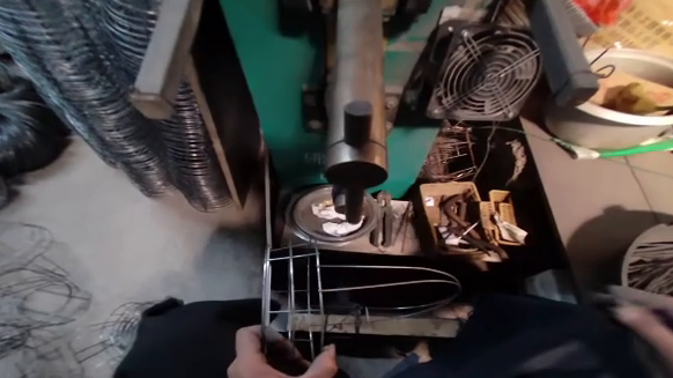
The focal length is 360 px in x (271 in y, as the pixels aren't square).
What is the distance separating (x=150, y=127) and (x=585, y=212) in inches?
39.25

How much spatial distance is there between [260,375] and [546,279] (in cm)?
66.7

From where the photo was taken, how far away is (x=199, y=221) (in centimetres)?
112.5

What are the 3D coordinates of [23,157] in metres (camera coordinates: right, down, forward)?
(-0.956, -0.119, 1.160)

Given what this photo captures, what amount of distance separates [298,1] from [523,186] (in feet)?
2.21

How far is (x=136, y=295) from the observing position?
97.2 cm

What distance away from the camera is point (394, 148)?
0.79 m

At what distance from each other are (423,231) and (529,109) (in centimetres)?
44.9

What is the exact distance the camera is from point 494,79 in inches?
20.50

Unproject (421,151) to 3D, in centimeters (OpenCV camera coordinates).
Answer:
(18.1, -10.2, 79.1)

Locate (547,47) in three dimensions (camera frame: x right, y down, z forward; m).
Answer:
(0.197, -0.171, 0.361)

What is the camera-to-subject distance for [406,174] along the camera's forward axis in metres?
0.87

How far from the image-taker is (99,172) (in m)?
1.25

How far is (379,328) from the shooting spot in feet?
2.58

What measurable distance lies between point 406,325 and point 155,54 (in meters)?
0.79

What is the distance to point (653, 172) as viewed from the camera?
0.81 metres

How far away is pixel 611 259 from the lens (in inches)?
26.11

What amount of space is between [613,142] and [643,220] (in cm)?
23.1
